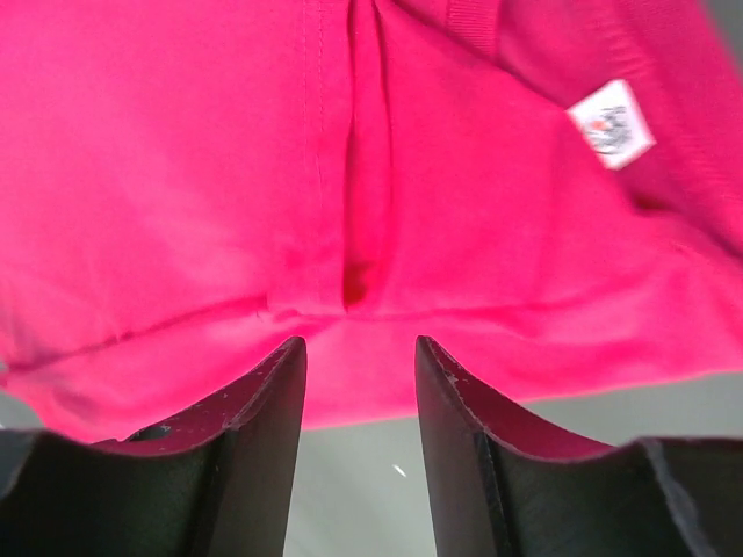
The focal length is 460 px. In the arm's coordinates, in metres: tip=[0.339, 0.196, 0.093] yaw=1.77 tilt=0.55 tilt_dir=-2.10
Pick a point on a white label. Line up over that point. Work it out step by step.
White label: at (612, 122)
Where the gripper would land: (428, 255)
Offset right in the image: about 0.061 m
Offset up in the image: about 0.064 m
Image right, in the arm's axes = (cos(yaw), sin(yaw)) = (cos(1.77), sin(1.77)) = (-0.198, 0.980)
Image up, in the arm's axes = (-sin(yaw), cos(yaw)) = (-0.980, -0.198)
Move = offset right * image right + offset up * image up = 0.061 * (-0.198, 0.980) + 0.064 * (-0.980, -0.198) = (-0.075, 0.047) m
New position = tip + move = (0.339, 0.196) + (-0.075, 0.047) = (0.264, 0.243) m
Distance to move = sqrt((-0.075)^2 + 0.047^2) = 0.089 m
Lined up before the move (within 0.02 m)? 0.089 >= 0.02, so no
